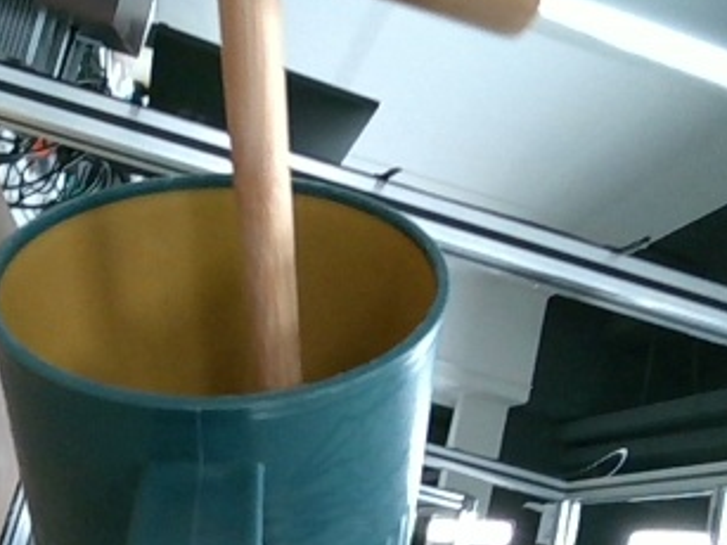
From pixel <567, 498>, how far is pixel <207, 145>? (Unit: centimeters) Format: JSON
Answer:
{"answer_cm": 136.6}
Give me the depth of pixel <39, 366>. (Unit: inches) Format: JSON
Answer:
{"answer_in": 5.0}
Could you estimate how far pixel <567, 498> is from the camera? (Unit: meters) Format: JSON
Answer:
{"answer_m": 1.897}
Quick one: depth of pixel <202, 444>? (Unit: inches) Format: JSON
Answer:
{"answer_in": 4.9}
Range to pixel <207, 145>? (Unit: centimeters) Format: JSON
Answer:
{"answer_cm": 78.2}
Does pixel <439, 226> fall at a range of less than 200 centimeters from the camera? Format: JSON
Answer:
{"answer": true}
